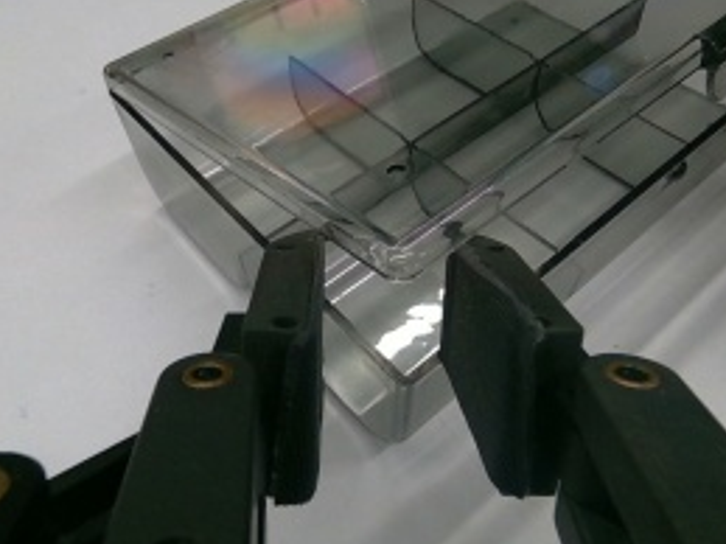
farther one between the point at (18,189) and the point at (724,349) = The point at (18,189)
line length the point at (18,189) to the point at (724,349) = 22.8 cm
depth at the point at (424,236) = 11.7 cm
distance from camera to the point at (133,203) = 20.4 cm
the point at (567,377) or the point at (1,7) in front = The point at (567,377)
